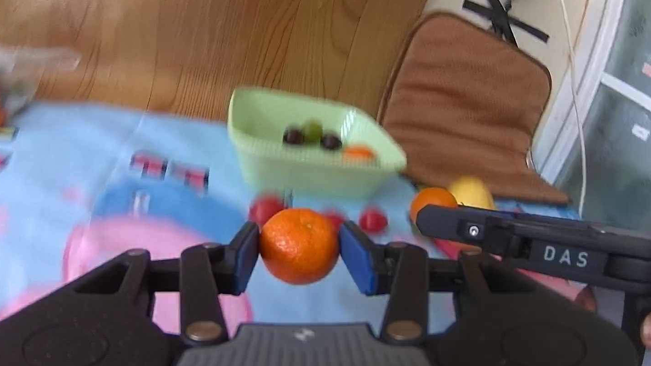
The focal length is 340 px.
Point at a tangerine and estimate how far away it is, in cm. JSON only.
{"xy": [299, 241], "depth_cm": 13.5}
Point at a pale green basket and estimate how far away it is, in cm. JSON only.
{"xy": [258, 118], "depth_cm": 42.0}
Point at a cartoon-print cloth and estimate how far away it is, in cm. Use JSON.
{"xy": [74, 188], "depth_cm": 23.4}
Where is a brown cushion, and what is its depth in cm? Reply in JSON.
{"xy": [466, 99], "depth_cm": 51.4}
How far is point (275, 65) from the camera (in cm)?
46.0
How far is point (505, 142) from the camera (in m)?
0.571
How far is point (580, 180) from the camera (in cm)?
54.1
